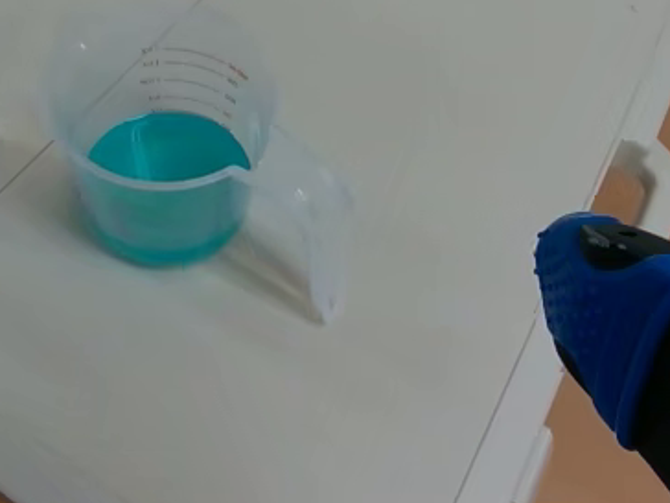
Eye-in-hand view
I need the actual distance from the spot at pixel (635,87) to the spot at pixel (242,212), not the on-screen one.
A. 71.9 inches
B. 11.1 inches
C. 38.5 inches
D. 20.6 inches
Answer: B.
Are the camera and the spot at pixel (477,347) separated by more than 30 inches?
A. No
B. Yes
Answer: A.
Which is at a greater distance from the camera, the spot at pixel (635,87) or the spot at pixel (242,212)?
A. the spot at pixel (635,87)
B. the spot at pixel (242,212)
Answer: A.
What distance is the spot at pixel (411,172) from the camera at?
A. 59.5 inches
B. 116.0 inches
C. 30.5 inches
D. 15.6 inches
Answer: D.
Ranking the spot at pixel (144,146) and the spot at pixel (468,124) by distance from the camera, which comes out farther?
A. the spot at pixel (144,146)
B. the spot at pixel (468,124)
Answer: B.
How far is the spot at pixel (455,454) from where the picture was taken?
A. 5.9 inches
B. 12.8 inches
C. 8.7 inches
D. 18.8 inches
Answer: B.
